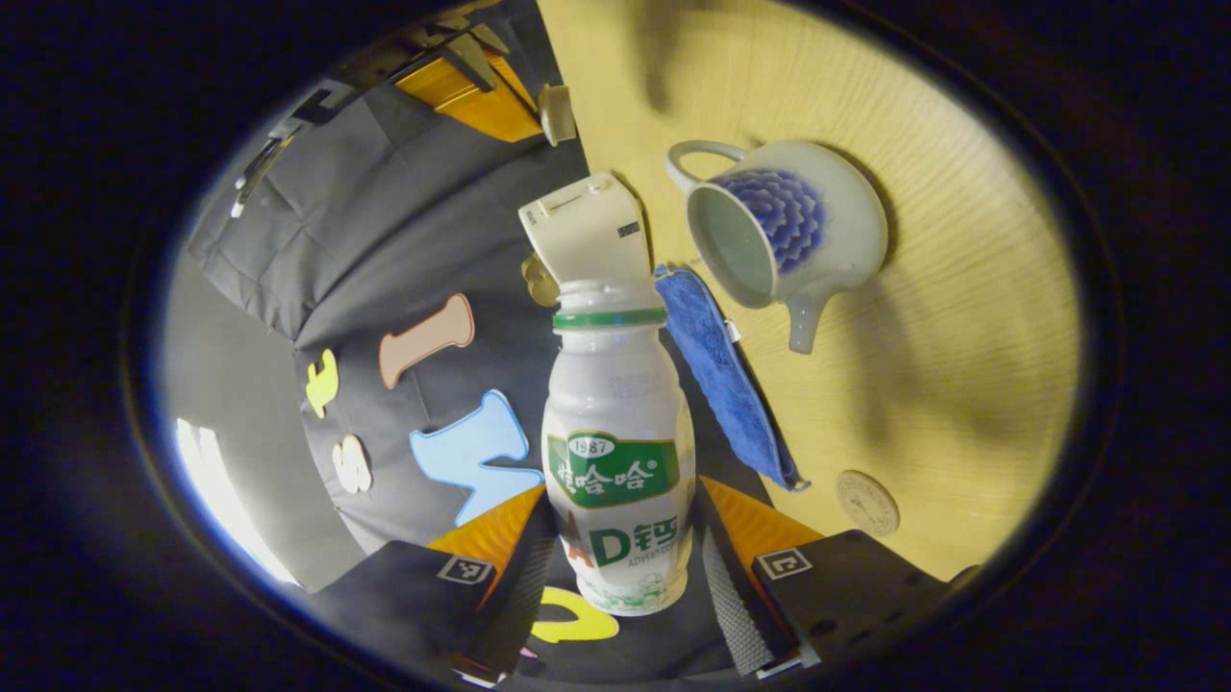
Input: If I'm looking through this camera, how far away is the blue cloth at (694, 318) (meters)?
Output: About 0.394 m.
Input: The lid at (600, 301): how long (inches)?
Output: About 1.4 in.
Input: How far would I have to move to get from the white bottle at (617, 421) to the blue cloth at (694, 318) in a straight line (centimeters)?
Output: About 32.6 cm.
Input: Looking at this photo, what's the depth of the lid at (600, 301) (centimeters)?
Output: About 9.8 cm.
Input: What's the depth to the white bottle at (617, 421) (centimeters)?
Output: About 9.3 cm.
